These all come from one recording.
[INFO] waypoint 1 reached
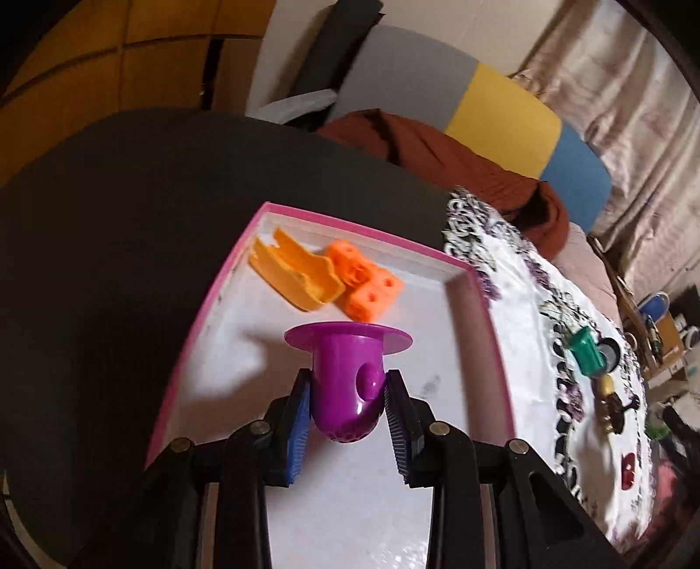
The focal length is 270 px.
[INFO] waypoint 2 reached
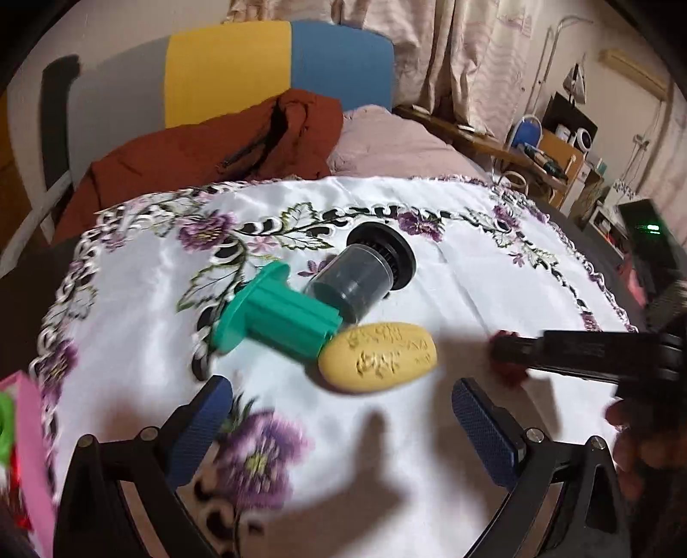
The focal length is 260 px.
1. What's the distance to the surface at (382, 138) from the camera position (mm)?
516
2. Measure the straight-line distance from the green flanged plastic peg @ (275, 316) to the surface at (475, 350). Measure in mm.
154
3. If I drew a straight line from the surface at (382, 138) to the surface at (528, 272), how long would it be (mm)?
434
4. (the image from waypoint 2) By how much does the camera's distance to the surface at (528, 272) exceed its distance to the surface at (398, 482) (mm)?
160
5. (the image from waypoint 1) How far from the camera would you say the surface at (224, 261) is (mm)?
182
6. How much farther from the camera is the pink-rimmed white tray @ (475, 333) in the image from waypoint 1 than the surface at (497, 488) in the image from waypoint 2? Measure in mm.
83
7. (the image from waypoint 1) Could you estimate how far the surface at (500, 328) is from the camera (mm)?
231
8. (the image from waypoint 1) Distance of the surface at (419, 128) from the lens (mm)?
607
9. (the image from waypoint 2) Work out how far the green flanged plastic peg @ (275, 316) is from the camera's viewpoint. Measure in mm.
145
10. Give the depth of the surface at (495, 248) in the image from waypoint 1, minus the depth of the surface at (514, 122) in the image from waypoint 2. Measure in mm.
-848
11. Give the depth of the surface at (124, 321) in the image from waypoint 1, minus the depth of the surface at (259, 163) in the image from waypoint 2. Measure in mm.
-361
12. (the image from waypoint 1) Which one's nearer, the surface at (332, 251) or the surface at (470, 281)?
surface at (332, 251)
